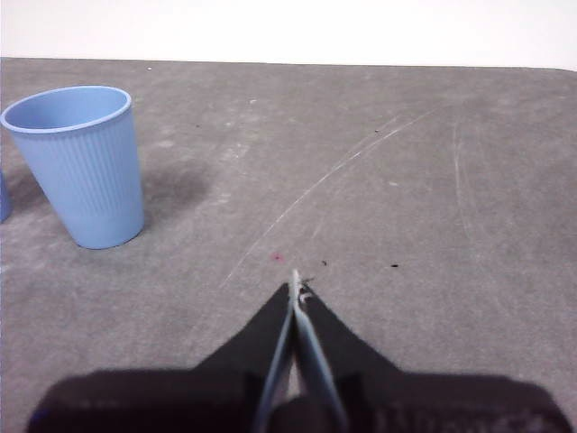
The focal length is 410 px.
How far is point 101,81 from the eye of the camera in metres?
0.642

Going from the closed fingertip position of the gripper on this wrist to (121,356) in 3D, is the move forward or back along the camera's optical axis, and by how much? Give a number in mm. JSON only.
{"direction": "forward", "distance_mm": 108}

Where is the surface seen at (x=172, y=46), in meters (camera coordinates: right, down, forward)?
(-0.217, -0.298, 0.721)

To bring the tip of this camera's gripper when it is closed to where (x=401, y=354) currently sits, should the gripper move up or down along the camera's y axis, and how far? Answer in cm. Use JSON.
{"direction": "down", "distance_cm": 5.7}

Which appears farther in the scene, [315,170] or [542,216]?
[315,170]

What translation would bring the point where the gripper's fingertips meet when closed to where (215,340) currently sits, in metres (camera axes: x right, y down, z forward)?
(-0.049, 0.051, 0.117)

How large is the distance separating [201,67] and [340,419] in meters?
0.721

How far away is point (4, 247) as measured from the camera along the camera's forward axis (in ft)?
1.054

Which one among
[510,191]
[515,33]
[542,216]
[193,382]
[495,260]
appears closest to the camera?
[193,382]

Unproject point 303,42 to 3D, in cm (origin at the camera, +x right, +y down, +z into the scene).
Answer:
(1.3, -29.7, 70.3)

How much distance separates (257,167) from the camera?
0.425 metres

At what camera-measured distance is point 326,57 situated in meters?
0.714

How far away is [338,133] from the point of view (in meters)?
0.492

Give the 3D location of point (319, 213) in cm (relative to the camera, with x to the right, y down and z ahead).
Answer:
(2.1, -0.1, 35.8)

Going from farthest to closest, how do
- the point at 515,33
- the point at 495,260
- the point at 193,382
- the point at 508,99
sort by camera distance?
the point at 515,33
the point at 508,99
the point at 495,260
the point at 193,382

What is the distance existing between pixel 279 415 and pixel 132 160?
0.255 meters

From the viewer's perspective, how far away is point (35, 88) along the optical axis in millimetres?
614

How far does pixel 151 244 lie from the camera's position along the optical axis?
0.325 metres

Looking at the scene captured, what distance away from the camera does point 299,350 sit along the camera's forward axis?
110 millimetres

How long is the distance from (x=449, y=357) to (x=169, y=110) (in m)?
0.462

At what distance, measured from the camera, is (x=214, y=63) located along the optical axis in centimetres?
72.2

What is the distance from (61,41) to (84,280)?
2.045 feet

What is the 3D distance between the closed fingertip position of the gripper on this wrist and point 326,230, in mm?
207

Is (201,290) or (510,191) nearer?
(201,290)

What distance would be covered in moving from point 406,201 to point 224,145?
0.217 m

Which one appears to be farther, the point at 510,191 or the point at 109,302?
the point at 510,191

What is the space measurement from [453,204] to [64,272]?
1.056 feet
